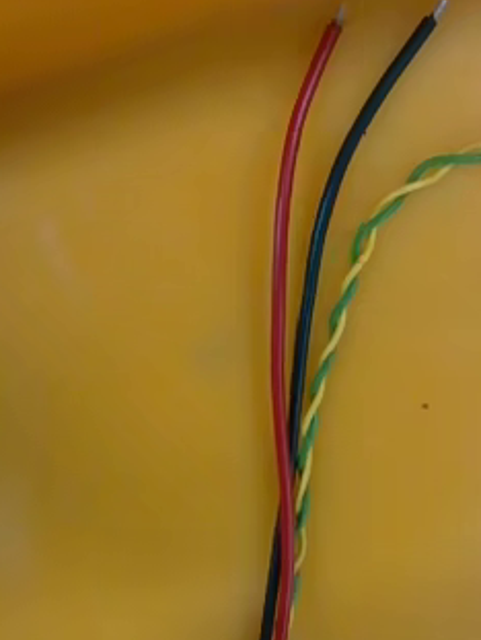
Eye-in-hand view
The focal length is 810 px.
**Question:** Say how far pixel (294, 231) is from pixel (453, 461). Give it in centimetres. Just the number.
**Answer:** 4.3

**Question:** Is pixel (305, 624) more distant from the camera than 30 cm? True or false?
**Answer:** false

**Question:** Work out how far pixel (449, 338) is from the camera's viewpoint. Give it in centimetres. Just the number.
**Answer:** 12.0

**Question:** Compute the depth of pixel (294, 231) in camera coordinates. Give it in centimetres. Just the number.
**Answer:** 11.6

**Question:** How far off is pixel (276, 523) from whoever took this picture, in centimetres? Just the number.
**Answer:** 12.6

**Question:** depth of pixel (453, 461)
Give it in centimetres. Just the number.
**Answer:** 12.4

**Question:** What distance is there between pixel (276, 523) and pixel (305, 624), in centimetres? Just the number.
**Answer:** 1.9

